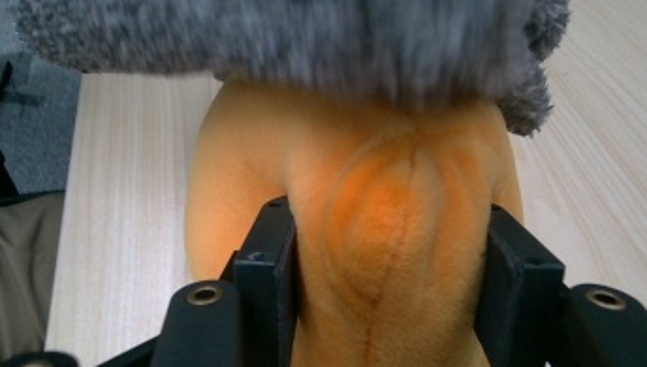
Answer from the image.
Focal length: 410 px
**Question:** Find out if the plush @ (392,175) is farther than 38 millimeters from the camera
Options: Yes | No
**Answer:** Yes

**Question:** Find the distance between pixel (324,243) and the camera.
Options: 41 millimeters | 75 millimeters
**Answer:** 75 millimeters

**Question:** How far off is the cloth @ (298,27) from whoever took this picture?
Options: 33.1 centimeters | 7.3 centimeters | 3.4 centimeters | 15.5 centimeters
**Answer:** 7.3 centimeters

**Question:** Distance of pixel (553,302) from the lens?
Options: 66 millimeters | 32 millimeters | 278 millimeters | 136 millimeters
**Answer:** 66 millimeters

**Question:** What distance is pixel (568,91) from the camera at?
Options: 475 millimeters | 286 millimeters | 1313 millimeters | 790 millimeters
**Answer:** 286 millimeters

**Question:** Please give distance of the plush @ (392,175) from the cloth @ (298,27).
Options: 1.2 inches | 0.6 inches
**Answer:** 1.2 inches

